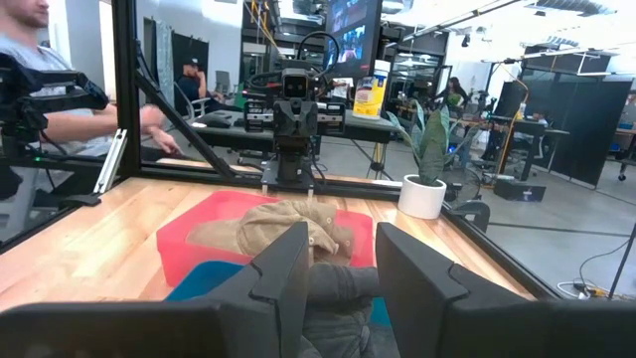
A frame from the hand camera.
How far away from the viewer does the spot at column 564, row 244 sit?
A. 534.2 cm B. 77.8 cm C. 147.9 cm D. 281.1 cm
D. 281.1 cm
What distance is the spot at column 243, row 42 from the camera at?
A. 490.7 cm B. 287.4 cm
A. 490.7 cm
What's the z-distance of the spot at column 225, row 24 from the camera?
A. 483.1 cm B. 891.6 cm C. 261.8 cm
A. 483.1 cm
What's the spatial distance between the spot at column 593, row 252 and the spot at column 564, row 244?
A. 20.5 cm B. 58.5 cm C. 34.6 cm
A. 20.5 cm
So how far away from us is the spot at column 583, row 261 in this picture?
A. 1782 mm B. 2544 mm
B. 2544 mm
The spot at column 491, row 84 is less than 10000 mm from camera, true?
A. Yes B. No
A. Yes
